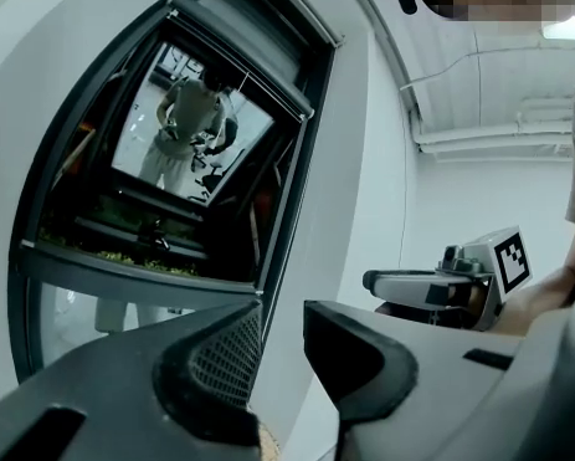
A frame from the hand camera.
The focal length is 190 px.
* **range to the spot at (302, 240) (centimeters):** 69.6
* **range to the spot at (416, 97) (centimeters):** 118.5
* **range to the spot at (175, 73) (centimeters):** 57.8
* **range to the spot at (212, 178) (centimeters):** 95.8
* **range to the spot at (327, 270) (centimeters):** 59.8
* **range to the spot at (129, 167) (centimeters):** 68.5
